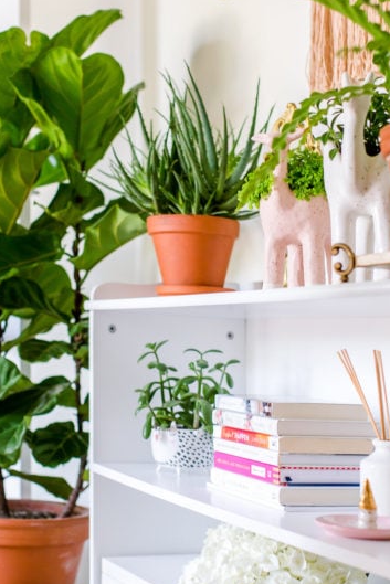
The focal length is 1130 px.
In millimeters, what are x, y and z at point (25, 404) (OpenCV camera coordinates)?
(-350, 233, 2333)

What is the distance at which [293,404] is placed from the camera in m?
1.66

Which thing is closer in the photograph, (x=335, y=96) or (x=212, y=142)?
(x=335, y=96)

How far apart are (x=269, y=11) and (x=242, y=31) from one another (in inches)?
5.0

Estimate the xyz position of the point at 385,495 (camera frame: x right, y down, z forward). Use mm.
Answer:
(245, 262, 1460)

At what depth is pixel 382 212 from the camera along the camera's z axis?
1.60 metres

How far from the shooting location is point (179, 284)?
82.5 inches

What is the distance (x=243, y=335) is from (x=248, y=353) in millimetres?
40

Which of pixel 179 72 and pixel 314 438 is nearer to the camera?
pixel 314 438

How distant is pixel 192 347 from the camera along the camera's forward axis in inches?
89.4

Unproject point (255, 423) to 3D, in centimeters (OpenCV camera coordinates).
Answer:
(9, 20, 168)

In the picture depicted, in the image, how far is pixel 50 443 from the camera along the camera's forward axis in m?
2.43

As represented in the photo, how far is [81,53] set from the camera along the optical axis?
2502mm

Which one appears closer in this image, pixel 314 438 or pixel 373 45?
pixel 373 45

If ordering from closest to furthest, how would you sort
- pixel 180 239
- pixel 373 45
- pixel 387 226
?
1. pixel 373 45
2. pixel 387 226
3. pixel 180 239

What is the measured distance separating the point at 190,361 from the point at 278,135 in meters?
0.81

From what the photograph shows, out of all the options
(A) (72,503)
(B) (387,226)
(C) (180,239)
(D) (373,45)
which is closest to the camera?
(D) (373,45)

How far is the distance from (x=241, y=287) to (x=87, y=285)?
2.15ft

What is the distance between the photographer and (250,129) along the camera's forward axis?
2286 mm

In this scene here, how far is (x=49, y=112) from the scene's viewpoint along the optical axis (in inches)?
93.8

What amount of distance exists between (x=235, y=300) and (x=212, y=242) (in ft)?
1.65

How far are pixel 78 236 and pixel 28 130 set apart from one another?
0.26 m

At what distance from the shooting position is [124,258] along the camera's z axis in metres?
2.99
